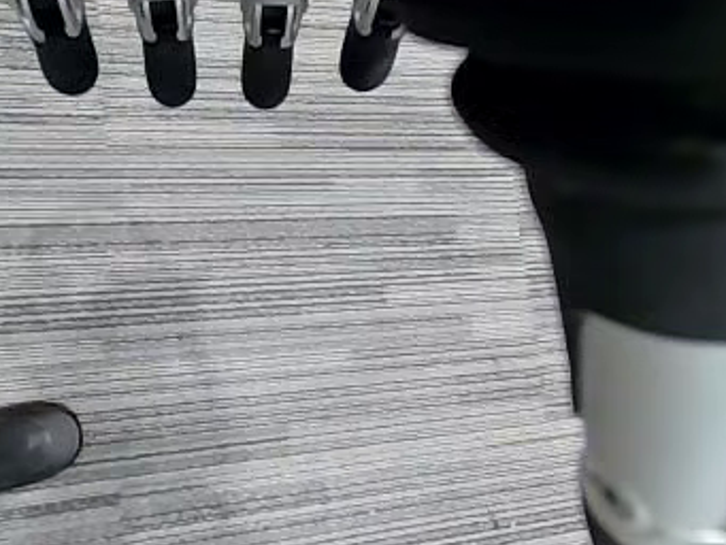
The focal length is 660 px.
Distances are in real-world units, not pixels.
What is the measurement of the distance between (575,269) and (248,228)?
0.578 metres

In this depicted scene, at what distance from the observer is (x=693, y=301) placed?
0.084 meters

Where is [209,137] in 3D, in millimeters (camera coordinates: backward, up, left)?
(-643, 136, 153)

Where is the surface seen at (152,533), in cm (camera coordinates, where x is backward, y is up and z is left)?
(-58.1, -23.2, 18.8)

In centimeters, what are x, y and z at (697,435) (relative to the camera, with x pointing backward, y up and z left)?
(-9.6, -2.1, -4.3)

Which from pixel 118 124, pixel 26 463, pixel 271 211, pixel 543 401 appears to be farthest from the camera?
pixel 543 401

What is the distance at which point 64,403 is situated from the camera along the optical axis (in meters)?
0.559

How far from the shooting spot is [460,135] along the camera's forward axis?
77.7cm

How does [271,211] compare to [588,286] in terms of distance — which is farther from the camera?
[271,211]

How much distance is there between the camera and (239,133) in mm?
658

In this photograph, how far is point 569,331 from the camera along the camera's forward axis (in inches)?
4.02

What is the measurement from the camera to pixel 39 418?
52.6cm

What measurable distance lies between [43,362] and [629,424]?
556 mm

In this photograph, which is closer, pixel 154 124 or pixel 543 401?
pixel 154 124

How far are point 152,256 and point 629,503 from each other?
55.4cm

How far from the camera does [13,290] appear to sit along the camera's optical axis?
549 mm

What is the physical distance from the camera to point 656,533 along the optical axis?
4.25 inches

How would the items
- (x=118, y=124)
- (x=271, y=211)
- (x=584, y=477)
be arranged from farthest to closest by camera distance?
(x=271, y=211) → (x=118, y=124) → (x=584, y=477)

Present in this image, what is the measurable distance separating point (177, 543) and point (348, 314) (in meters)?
0.269

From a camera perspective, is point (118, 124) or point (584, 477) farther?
point (118, 124)

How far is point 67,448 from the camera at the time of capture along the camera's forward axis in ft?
1.763

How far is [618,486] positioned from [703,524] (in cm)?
1.1

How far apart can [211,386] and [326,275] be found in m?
0.162
